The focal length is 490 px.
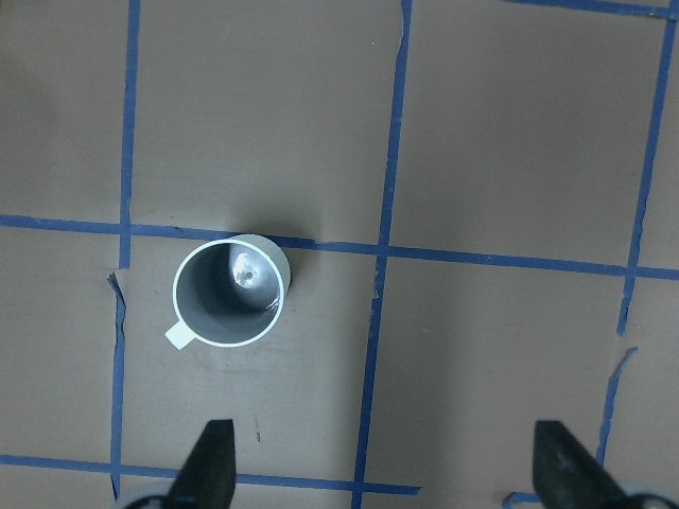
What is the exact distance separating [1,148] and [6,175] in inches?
0.95

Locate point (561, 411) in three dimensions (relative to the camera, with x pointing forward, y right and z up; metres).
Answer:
(0.487, 0.217, -0.154)

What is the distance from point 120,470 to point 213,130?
34.4 cm

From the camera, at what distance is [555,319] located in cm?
47.6

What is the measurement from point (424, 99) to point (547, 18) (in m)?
0.132

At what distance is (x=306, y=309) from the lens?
47.1cm

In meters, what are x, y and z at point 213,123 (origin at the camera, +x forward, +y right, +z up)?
(0.448, -0.117, 0.121)

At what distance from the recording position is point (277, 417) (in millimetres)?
483

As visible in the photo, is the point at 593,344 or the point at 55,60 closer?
the point at 55,60

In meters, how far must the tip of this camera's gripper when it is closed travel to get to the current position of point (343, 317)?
0.312

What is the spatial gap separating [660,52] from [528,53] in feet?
0.402

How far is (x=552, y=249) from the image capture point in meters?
0.468

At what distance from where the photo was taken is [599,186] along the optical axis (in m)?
0.462

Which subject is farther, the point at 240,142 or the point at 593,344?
the point at 593,344

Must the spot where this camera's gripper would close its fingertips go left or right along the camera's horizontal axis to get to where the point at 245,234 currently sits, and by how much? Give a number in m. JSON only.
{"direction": "left", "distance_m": 0.101}

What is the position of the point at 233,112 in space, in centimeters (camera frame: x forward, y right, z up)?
(44.8, -9.9, 13.1)

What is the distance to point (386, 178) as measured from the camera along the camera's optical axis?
45.8 centimetres

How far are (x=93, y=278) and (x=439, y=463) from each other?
0.381 meters

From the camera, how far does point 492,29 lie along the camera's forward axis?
1.457 ft

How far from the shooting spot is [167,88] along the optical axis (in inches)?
17.47

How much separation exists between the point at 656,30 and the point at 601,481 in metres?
0.480

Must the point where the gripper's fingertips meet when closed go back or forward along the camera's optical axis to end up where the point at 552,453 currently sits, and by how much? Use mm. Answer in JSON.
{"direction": "back", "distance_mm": 27}

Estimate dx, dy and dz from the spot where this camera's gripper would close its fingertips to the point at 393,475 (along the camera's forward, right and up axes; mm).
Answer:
(332, 38, -162)

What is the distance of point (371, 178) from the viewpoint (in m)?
0.457
